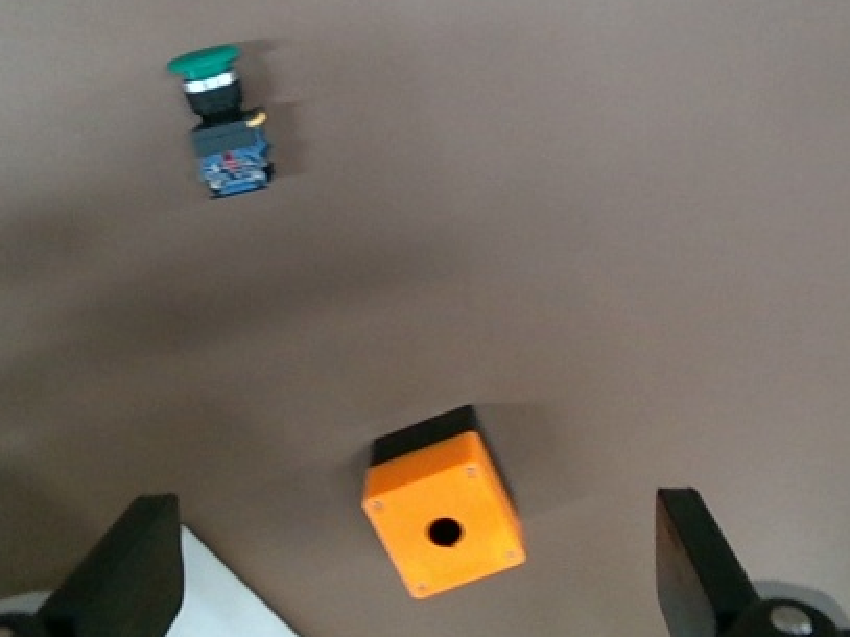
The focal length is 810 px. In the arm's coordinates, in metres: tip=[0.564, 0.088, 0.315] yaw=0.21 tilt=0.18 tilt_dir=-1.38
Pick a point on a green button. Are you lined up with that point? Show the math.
Green button: at (224, 122)
Spot straight below the gripper: (448, 155)
Offset right in the image ≈ -0.119 m
Offset up in the image ≈ 0.026 m
Image right, in the arm's axes = (cos(yaw), sin(yaw)) = (cos(0.21), sin(0.21)) = (0.978, 0.208)
Image up, in the arm's axes = (-sin(yaw), cos(yaw)) = (-0.208, 0.978)
Move = offset right · image right + offset up · image up = -0.119 · (0.978, 0.208) + 0.026 · (-0.208, 0.978) = (-0.122, 0.001) m
Goal = tip + move = (0.564, 0.088) + (-0.122, 0.001) = (0.442, 0.089) m
Distance to move = √((-0.122)² + 0.001²) = 0.122 m
Lined up (within 0.02 m)? 0.122 ≥ 0.02, so no
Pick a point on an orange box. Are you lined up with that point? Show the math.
Orange box: at (443, 502)
Spot straight below the gripper: (448, 155)
Offset right in the image ≈ -0.006 m
Offset up in the image ≈ -0.190 m
Image right, in the arm's axes = (cos(yaw), sin(yaw)) = (cos(0.21), sin(0.21)) = (0.978, 0.208)
Image up, in the arm's axes = (-sin(yaw), cos(yaw)) = (-0.208, 0.978)
Move = offset right · image right + offset up · image up = -0.006 · (0.978, 0.208) + (-0.190) · (-0.208, 0.978) = (0.034, -0.187) m
Goal = tip + move = (0.564, 0.088) + (0.034, -0.187) = (0.598, -0.099) m
Distance to move = √(0.034² + (-0.187)²) = 0.190 m
Lined up (within 0.02 m)? 0.190 ≥ 0.02, so no
